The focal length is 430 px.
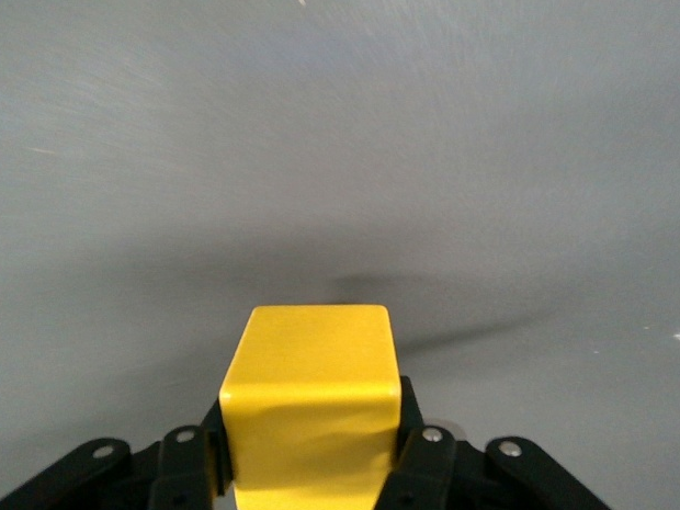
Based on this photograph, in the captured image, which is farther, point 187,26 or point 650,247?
point 650,247

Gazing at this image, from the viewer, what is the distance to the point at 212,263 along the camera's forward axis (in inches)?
7.71

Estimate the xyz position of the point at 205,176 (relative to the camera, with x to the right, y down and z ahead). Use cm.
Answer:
(-5.9, -3.4, 18.5)

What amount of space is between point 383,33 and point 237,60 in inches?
2.36

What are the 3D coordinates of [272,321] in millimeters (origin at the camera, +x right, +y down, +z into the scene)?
(-23, 23, 147)

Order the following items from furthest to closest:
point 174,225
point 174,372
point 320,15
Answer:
1. point 174,372
2. point 174,225
3. point 320,15

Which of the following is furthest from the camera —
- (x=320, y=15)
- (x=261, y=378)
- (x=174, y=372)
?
(x=174, y=372)

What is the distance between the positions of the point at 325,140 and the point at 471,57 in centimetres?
6.8

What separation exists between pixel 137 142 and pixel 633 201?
0.722 feet

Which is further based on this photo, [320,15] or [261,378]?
[320,15]

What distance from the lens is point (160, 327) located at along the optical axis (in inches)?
8.06

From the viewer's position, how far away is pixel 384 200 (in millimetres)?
188

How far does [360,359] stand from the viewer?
12.5 cm

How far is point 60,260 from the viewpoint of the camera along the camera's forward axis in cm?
19.5

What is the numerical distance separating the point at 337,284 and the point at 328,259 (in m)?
0.01

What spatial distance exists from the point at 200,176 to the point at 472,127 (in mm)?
119

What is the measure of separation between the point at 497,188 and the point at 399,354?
3.60 inches

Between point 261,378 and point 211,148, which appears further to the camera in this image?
point 211,148

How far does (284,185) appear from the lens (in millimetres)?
186

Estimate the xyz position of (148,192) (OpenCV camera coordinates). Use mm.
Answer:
(-85, -28, 186)

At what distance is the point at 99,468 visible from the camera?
0.333 ft

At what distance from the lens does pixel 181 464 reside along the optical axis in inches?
4.01

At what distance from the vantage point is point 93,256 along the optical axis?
0.19 m
